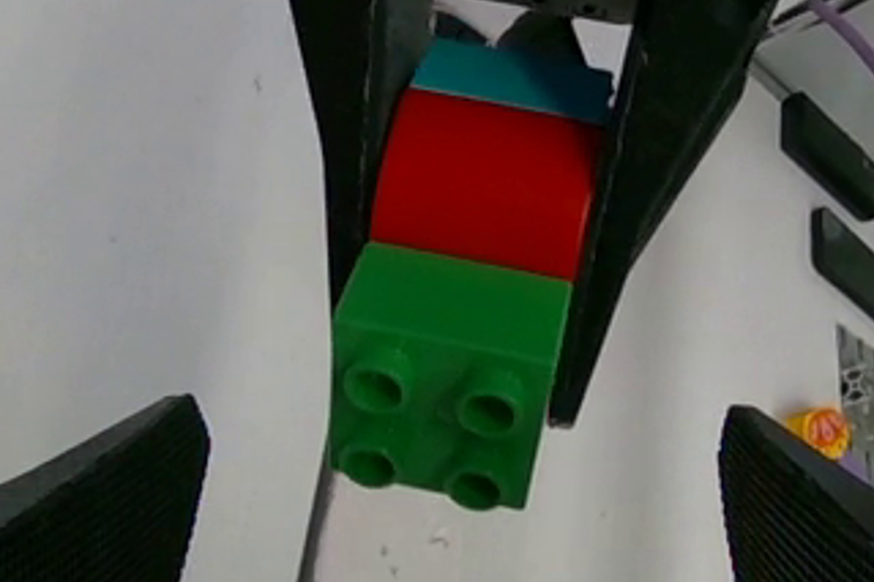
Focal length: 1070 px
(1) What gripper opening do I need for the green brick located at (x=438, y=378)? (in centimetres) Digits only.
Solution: 3.1
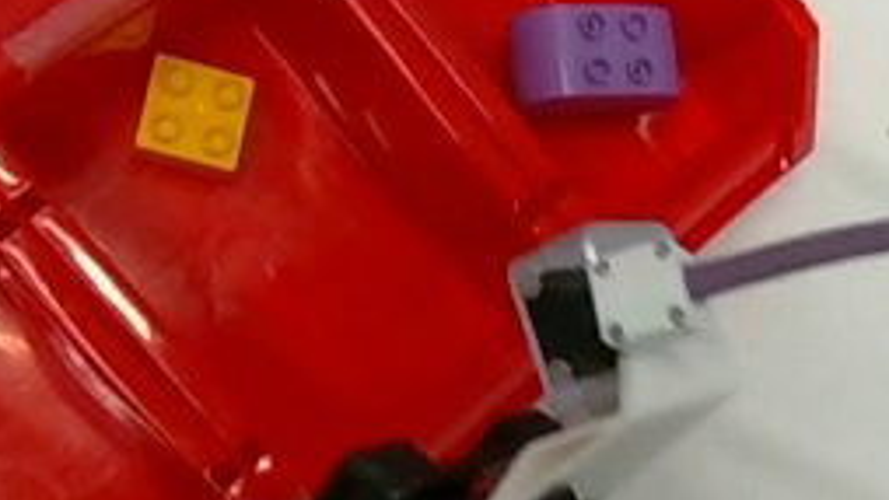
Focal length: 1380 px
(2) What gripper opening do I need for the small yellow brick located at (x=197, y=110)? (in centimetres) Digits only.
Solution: 3.2
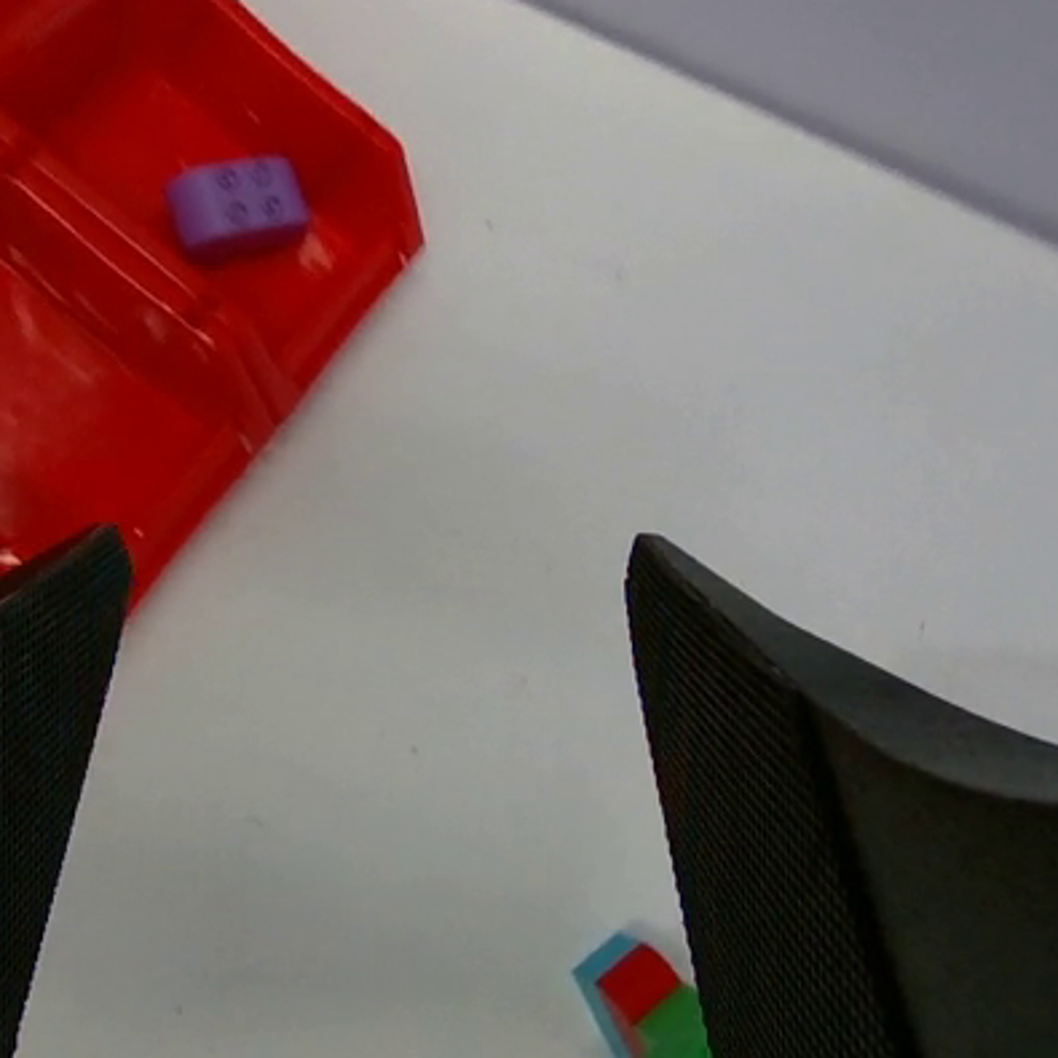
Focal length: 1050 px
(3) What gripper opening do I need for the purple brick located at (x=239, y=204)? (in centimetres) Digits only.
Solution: 4.1
